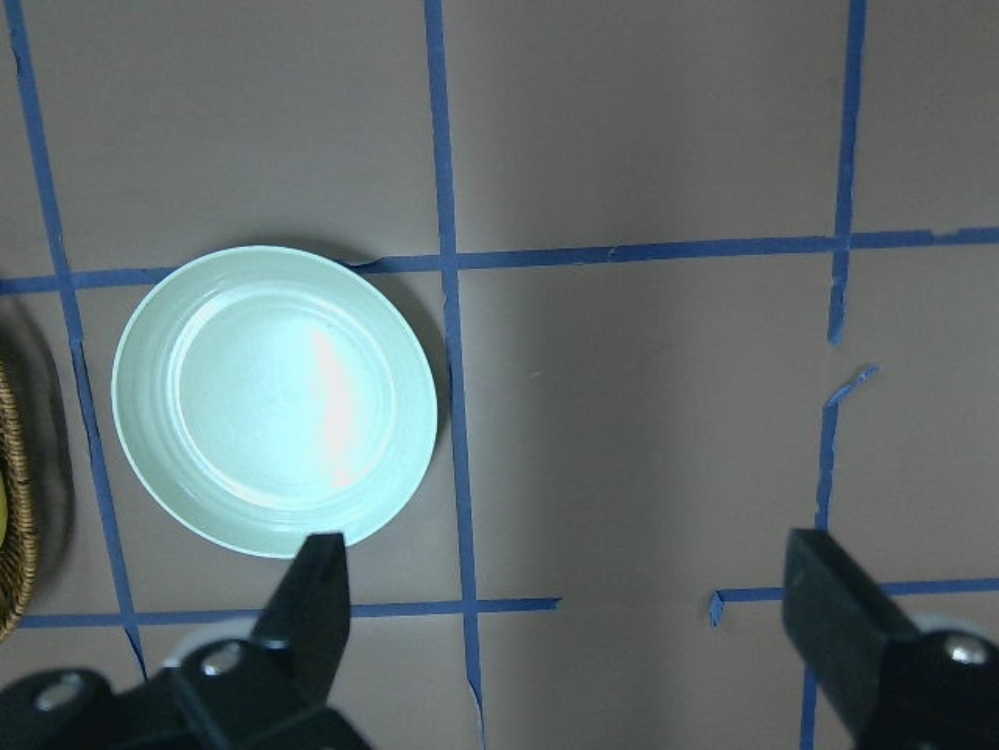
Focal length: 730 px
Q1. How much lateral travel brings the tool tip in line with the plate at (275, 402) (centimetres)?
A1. left: 16.7 centimetres

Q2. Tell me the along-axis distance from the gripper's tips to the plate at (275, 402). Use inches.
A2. around 11.6 inches

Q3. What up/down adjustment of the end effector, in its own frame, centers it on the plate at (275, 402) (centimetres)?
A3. down: 4.2 centimetres

